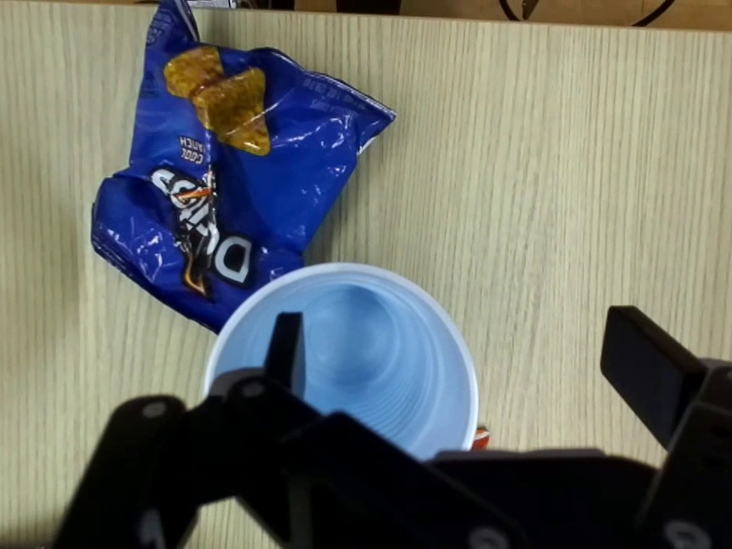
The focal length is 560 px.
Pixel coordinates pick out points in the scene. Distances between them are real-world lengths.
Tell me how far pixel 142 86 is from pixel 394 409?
190 millimetres

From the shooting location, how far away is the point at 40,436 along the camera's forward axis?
305mm

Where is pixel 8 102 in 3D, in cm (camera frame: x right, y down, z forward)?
(-18.9, -9.1, 29.0)

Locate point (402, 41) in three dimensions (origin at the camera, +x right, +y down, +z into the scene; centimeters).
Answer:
(1.9, -12.3, 29.5)

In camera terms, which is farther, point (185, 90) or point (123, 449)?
point (185, 90)

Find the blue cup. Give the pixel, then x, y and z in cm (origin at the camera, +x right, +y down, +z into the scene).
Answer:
(386, 354), at (1.1, 4.3, 29.8)

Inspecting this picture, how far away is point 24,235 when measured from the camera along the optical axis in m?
0.296

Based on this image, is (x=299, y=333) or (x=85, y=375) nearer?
(x=299, y=333)

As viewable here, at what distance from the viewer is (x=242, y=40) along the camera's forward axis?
29.1cm

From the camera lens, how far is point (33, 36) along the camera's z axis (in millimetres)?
288

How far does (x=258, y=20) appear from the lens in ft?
0.952

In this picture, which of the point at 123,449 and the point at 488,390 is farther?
the point at 488,390

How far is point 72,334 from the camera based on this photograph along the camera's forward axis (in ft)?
0.988

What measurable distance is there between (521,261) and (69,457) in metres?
0.272

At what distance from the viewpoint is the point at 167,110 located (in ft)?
0.837

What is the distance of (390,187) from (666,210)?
150mm

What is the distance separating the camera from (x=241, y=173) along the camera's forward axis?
256 millimetres

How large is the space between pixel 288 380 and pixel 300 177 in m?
0.155
